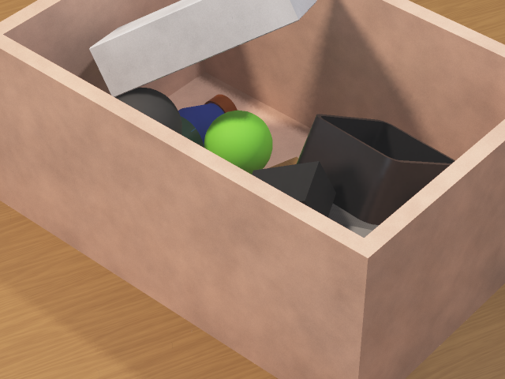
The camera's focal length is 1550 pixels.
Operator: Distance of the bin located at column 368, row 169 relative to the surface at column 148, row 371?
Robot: 8.9 in
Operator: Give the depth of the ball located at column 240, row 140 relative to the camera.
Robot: 49.2 in
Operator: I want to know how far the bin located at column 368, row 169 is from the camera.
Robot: 44.6 in
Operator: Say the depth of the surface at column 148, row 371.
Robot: 45.8 in
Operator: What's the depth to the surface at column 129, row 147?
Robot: 44.7 in
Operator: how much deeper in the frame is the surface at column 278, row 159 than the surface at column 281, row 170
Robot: 8.0 in
